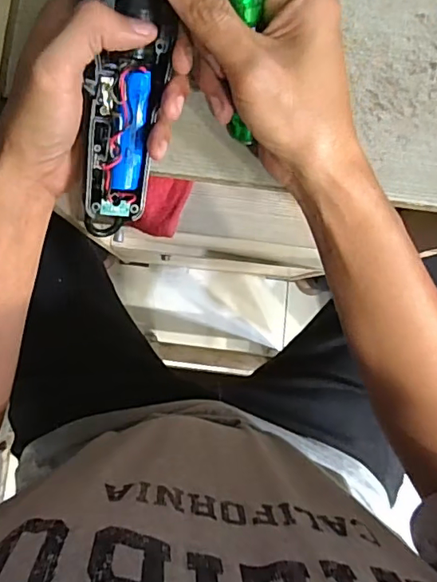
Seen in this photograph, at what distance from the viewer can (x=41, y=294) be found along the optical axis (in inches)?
24.77

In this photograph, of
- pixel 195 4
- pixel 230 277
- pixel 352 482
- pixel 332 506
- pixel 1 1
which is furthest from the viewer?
pixel 230 277

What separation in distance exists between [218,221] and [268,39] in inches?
14.51

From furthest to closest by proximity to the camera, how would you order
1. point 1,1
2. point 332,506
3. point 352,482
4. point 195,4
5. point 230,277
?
1. point 230,277
2. point 352,482
3. point 332,506
4. point 1,1
5. point 195,4

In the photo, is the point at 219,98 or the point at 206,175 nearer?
the point at 219,98

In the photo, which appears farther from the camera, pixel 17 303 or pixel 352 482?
pixel 352 482

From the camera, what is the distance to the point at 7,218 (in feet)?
0.97

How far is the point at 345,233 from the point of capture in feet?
0.99

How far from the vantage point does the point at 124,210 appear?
12.00 inches

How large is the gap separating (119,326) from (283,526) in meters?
0.40

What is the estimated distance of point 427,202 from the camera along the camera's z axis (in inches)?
13.44

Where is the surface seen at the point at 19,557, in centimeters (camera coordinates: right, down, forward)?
(-9.5, 12.5, 25.4)

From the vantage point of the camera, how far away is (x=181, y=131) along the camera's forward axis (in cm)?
33.2

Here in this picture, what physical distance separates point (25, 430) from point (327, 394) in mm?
359

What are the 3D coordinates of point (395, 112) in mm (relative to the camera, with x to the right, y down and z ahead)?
(118, -121, 341)

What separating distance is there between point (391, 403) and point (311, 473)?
10.2cm

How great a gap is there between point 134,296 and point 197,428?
735 millimetres

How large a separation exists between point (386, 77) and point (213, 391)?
16.37 inches

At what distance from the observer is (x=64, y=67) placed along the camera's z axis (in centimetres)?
23.7

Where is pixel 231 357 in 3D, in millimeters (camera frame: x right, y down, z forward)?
(25, 134, 1111)

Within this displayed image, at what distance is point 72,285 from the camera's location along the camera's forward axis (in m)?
0.65

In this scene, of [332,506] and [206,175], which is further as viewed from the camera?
[332,506]

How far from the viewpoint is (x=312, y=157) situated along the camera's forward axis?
0.27 meters
